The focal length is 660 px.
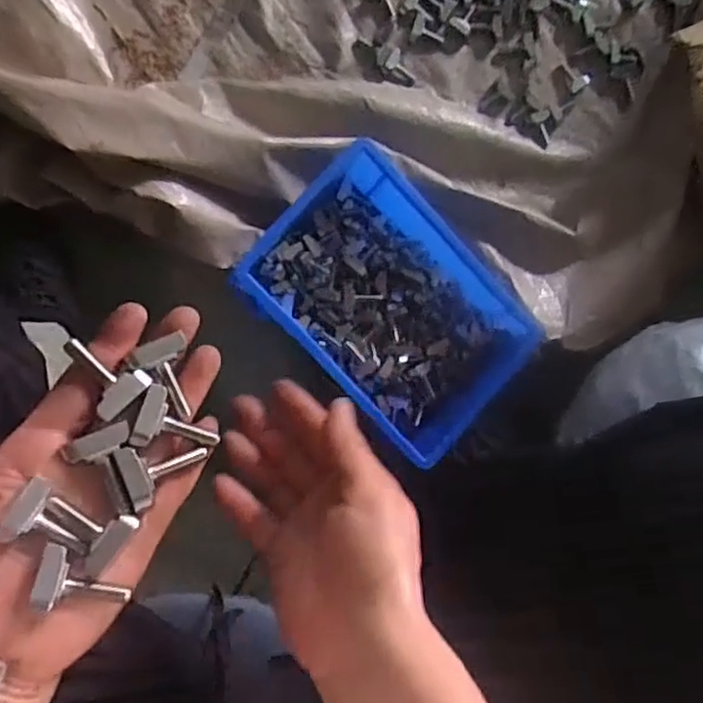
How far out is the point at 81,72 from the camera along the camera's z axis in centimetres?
61.6

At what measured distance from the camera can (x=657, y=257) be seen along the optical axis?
2.263 ft

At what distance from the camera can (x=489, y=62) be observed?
27.09 inches

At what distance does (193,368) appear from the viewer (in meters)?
0.29

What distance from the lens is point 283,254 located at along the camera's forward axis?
2.016ft

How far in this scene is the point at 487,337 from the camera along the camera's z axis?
2.092 ft

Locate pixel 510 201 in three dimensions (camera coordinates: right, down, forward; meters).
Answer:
(0.163, -0.154, 0.679)

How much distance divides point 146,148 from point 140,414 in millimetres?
351

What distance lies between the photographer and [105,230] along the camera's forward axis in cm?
58.7

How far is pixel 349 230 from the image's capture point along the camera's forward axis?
634mm

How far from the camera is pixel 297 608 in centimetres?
28.3

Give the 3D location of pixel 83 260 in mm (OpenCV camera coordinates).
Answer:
(-239, -81, 589)

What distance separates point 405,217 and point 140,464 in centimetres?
43.6

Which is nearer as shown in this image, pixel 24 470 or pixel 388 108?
pixel 24 470

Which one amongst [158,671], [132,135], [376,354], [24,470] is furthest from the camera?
[376,354]

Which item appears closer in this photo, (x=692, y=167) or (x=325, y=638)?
(x=325, y=638)

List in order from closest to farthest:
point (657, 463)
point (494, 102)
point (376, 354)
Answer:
point (657, 463) < point (376, 354) < point (494, 102)

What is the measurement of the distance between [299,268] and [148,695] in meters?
0.38

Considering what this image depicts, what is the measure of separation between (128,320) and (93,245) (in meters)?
0.34

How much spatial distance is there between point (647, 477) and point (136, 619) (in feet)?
1.03

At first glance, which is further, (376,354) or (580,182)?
(580,182)

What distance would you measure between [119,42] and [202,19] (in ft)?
0.27

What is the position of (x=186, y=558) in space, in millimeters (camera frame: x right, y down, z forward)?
(-158, 198, 635)
